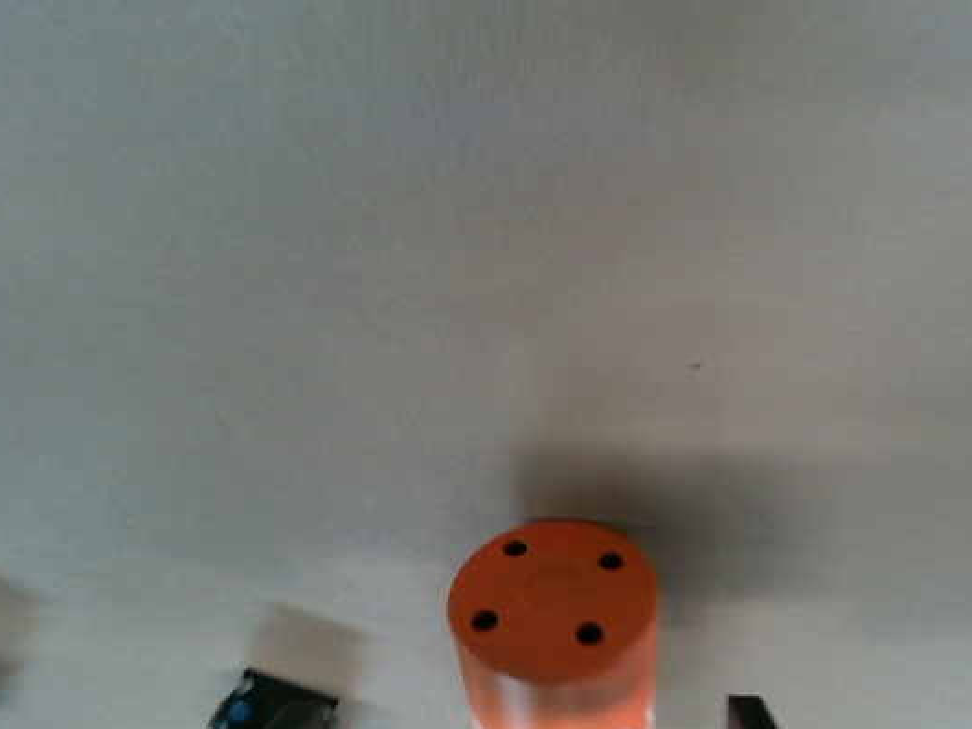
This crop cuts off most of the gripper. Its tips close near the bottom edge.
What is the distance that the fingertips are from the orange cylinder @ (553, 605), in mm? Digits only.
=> 31
